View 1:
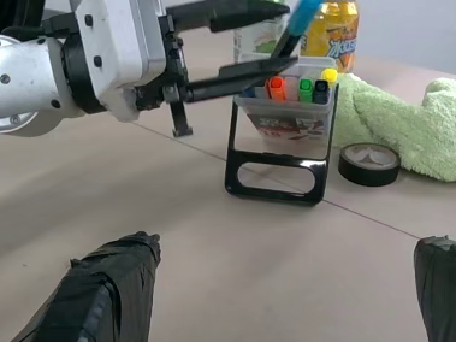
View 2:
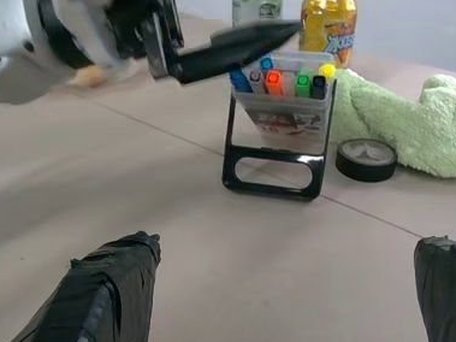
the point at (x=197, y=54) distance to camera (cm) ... 27.6
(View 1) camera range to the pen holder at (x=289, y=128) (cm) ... 37.6
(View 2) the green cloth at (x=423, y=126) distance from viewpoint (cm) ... 37.8
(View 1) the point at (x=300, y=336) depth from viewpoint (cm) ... 23.9
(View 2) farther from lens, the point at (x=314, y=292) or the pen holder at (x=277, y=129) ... pen holder at (x=277, y=129)
